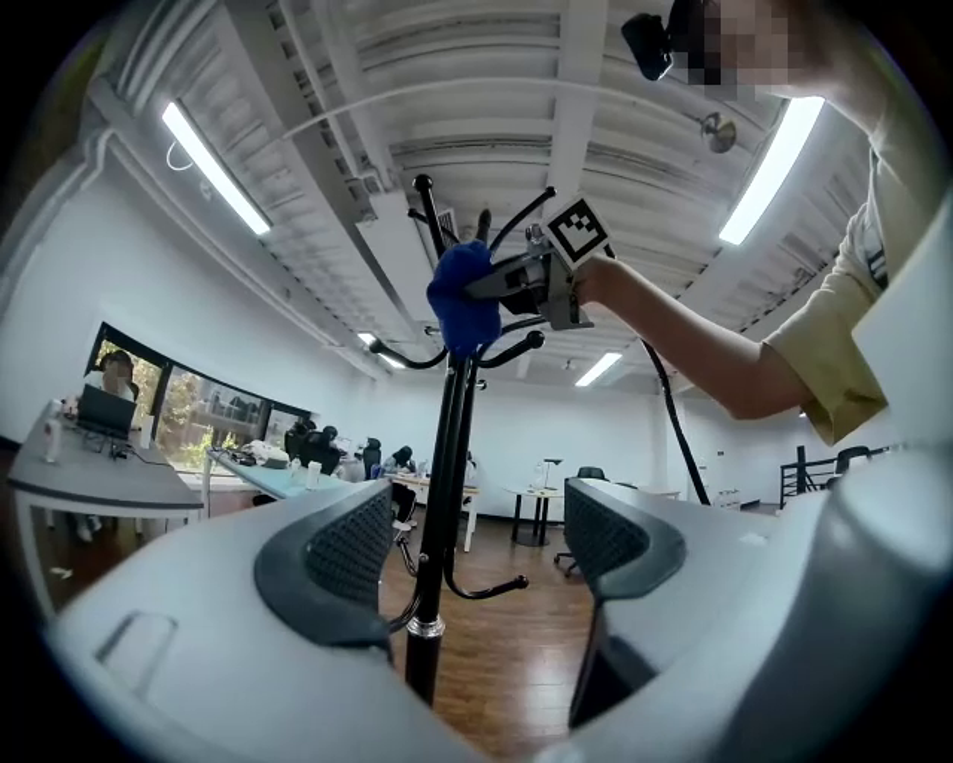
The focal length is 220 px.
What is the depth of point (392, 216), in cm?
132.6
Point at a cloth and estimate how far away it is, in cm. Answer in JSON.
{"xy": [471, 324], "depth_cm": 28.6}
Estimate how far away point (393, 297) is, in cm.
239.1
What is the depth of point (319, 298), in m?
2.912
